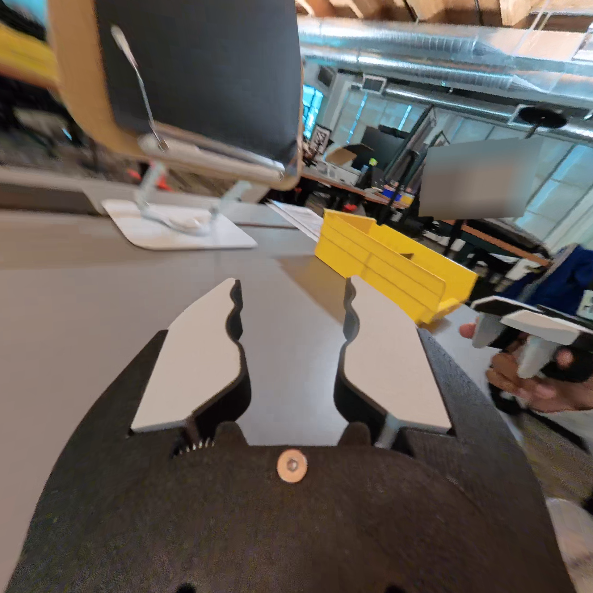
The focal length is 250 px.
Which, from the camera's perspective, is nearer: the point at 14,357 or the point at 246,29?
the point at 14,357

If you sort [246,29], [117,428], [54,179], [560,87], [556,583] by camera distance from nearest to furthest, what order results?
[556,583] → [117,428] → [246,29] → [54,179] → [560,87]

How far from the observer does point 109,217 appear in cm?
39.6

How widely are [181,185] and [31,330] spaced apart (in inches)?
139.39

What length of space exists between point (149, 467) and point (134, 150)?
335 mm

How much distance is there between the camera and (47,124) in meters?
3.266

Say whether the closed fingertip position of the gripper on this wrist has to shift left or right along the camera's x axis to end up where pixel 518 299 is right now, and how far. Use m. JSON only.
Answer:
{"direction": "right", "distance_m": 1.376}

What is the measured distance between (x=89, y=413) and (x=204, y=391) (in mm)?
28

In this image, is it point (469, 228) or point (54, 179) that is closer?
point (54, 179)

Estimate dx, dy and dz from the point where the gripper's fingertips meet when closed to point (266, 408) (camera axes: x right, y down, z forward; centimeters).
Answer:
(-2.5, 10.7, 7.4)

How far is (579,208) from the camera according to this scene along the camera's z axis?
15.938 feet

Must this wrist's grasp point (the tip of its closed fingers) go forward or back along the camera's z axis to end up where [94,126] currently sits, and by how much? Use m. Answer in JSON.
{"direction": "forward", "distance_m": 0.105}

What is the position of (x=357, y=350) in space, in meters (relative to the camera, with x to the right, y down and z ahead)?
(0.020, 0.018, 0.082)

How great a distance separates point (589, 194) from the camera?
4.782 meters

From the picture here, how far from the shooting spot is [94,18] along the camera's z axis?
232mm

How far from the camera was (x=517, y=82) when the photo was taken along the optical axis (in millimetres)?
3794

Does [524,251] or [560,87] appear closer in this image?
[524,251]

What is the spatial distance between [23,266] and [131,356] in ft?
0.539

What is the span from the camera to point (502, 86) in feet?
13.042

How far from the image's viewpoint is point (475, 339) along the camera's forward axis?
268 mm

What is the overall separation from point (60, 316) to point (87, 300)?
0.096 ft

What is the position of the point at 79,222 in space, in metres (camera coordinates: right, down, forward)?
(-0.308, -0.105, 0.353)

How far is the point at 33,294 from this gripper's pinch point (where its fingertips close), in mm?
257

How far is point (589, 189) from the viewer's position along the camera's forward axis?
4.822 metres

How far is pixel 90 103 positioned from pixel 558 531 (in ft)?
2.029

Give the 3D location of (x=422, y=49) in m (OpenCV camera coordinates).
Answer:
(2.051, -4.039, 4.064)

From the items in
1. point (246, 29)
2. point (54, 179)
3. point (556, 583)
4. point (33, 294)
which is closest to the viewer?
point (556, 583)
